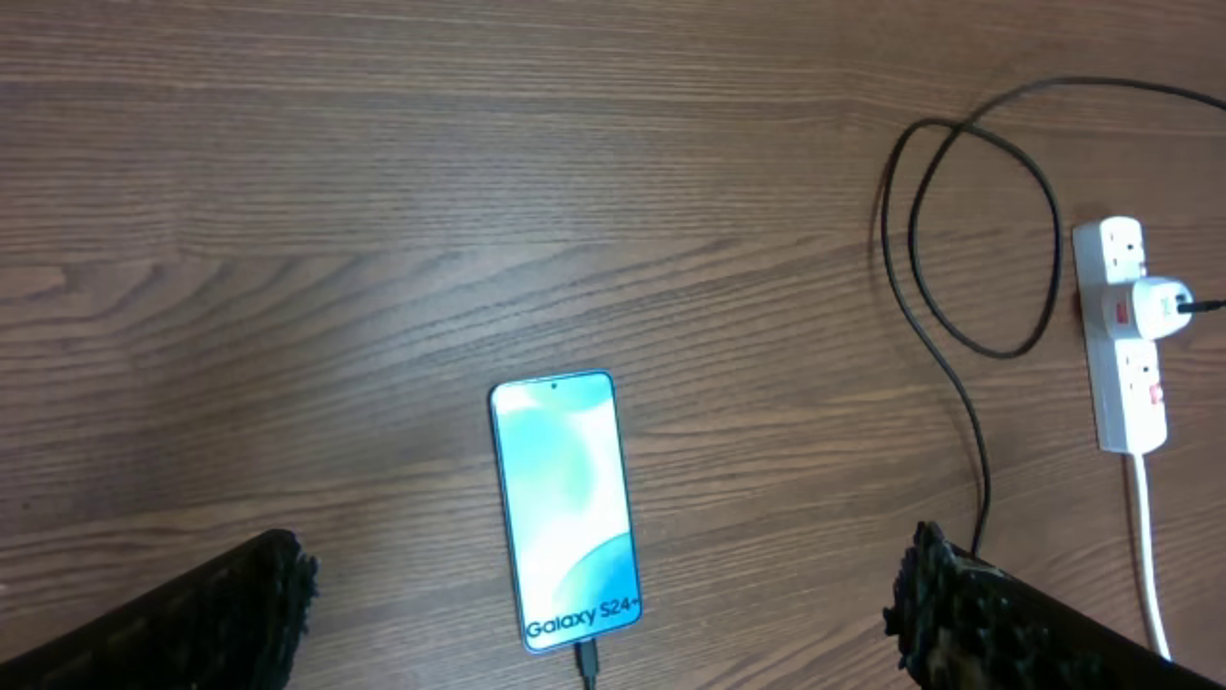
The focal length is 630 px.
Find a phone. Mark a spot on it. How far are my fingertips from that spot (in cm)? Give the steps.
Where the fingertips would meet: at (608, 566), depth ~ 9.5 cm
Phone: at (556, 411), depth ~ 36.9 cm
Forward = object depth - fingertip depth = 36.9 - 9.5 = 27.4 cm
Right of the fingertips ~ -3.4 cm
Down from the fingertips ~ 0.5 cm
Distance = sqrt(forward**2 + right**2 + down**2) = sqrt(27.4**2 + (-3.4)**2 + 0.5**2) = 27.6 cm
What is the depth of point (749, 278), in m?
0.430
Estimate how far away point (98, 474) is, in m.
0.297
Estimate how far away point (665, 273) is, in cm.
40.7
